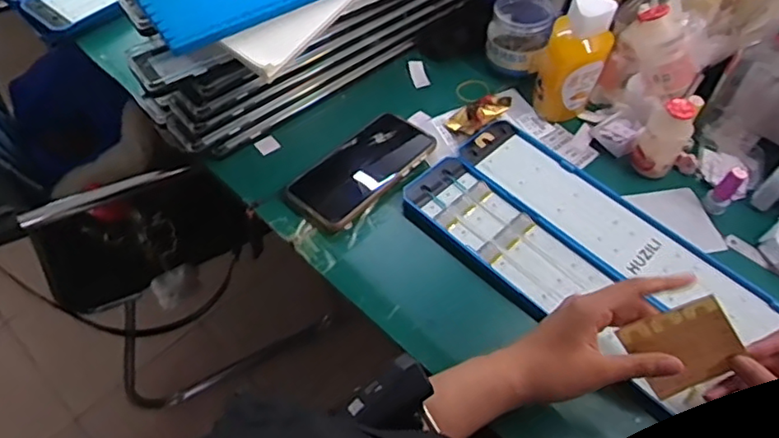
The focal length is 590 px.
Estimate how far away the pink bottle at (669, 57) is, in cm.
66.1
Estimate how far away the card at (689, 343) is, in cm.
46.7
